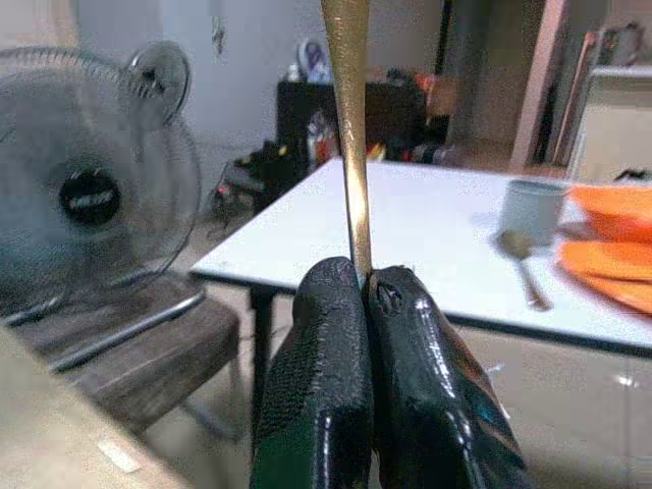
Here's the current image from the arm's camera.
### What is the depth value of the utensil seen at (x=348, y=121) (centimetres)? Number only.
9.2

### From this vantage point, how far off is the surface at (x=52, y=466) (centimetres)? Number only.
24.6

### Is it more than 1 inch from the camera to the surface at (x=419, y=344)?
Yes

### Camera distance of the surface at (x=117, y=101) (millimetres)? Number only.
680

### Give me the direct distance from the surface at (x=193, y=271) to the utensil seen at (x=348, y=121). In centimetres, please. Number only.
42.2

